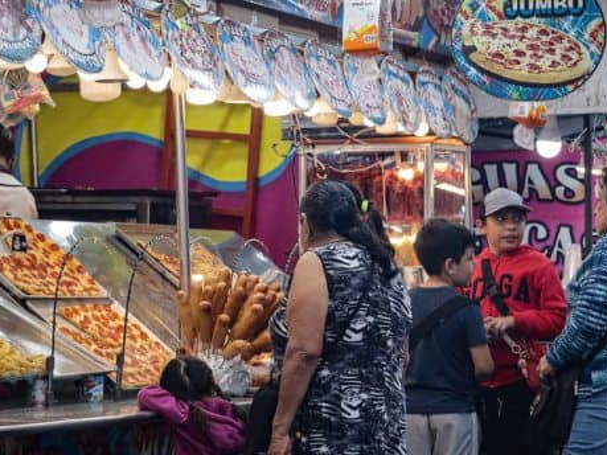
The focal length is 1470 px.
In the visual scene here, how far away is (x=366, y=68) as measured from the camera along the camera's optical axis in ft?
29.1

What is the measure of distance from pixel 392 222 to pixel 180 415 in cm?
512

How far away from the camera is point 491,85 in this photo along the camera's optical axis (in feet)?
30.1

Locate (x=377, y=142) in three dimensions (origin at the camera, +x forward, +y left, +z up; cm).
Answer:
(1050, -53, 61)

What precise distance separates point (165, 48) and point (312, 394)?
2155 millimetres

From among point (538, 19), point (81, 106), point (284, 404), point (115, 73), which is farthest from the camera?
point (81, 106)

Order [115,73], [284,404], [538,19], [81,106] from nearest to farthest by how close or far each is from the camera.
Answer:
[284,404] → [115,73] → [538,19] → [81,106]

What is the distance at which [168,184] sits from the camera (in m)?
10.9

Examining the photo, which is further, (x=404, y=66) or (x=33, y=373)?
(x=404, y=66)

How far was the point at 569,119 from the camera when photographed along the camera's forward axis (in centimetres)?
1364

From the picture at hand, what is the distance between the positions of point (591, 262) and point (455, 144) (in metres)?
4.44

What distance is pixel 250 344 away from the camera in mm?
6722

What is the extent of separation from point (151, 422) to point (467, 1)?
4.39m

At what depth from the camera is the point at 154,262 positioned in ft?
25.2

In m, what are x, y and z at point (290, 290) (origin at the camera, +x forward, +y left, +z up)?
(5.26, 0.05, -0.23)

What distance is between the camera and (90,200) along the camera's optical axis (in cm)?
927

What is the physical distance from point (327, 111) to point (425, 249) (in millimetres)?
1994

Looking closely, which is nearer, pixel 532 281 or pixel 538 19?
pixel 532 281

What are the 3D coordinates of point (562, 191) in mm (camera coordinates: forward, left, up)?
(12645, -2243, 315)

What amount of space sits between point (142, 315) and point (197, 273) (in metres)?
0.59

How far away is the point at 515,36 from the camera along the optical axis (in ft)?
30.3

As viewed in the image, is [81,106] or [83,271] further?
[81,106]

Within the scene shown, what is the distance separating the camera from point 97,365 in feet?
20.3
